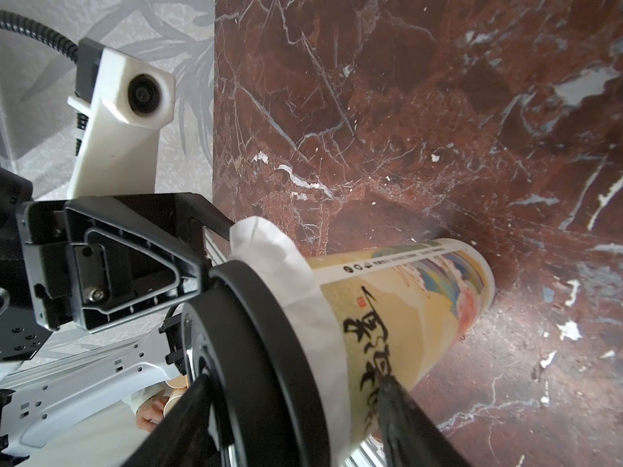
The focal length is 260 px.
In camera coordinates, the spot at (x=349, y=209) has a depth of 28.0 centimetres.
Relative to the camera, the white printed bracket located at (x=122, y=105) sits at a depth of 13.3 centimetres.
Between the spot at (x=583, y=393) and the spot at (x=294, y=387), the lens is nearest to the spot at (x=294, y=387).
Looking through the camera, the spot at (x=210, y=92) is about 57.4 centimetres away.
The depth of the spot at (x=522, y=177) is 16.9 centimetres.
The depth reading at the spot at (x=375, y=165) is 24.8 centimetres.
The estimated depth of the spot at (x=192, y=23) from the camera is 50.8 centimetres.
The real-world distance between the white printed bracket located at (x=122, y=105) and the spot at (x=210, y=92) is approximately 51.4 centimetres.
